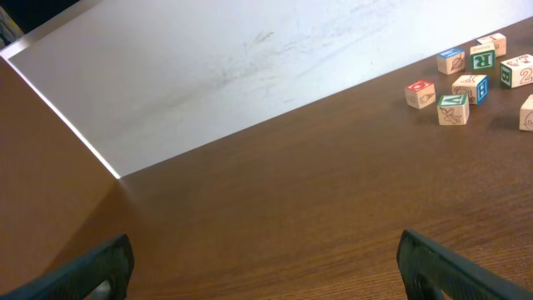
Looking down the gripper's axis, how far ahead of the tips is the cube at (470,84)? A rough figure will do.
approximately 12 inches
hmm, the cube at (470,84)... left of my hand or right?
right
